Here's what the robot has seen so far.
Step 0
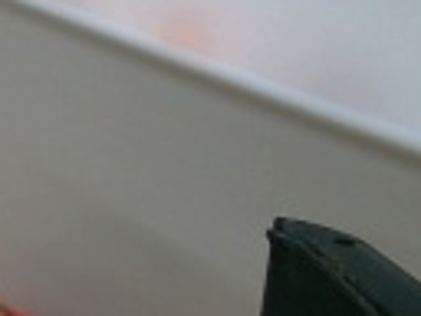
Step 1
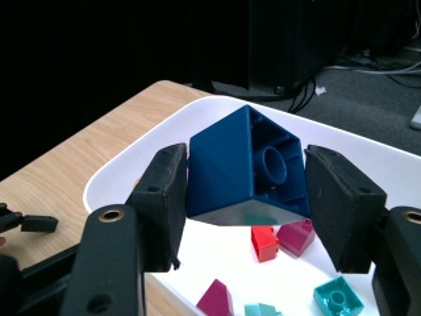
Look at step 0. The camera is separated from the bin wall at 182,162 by 157 mm.
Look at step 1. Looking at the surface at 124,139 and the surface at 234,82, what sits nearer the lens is the surface at 124,139.
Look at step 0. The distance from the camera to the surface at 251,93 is 138 mm.
